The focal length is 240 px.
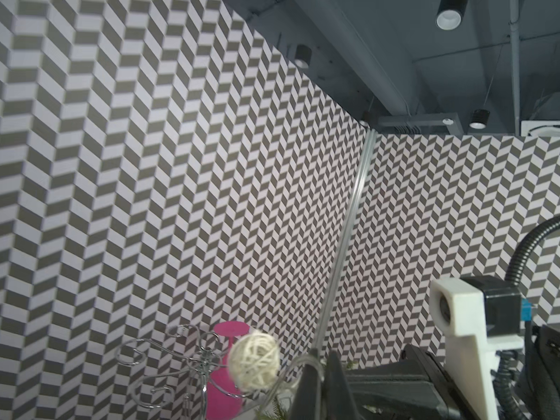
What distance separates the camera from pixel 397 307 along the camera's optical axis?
0.73 m

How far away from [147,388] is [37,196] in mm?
435

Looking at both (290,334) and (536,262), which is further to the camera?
(290,334)

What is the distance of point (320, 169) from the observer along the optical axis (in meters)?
0.78

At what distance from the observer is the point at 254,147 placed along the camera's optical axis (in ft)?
1.98

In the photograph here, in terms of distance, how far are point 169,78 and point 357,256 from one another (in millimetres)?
728

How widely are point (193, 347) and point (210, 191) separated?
36.9 centimetres

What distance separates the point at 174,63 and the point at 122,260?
360 millimetres

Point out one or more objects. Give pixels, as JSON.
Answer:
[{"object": "white ball", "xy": [254, 361]}]

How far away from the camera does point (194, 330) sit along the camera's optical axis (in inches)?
23.88

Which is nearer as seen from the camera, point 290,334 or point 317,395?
point 317,395

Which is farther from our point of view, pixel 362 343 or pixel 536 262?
pixel 362 343

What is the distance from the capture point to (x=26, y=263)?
1.343ft

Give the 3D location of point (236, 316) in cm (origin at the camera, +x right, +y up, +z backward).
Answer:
(-11.7, -28.0, -67.4)

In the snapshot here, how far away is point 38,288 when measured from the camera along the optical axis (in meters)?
0.42

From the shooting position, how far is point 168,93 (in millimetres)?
468

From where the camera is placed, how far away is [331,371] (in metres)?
0.07

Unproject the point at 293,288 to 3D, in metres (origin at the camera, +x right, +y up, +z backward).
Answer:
(0.049, -0.247, -0.794)
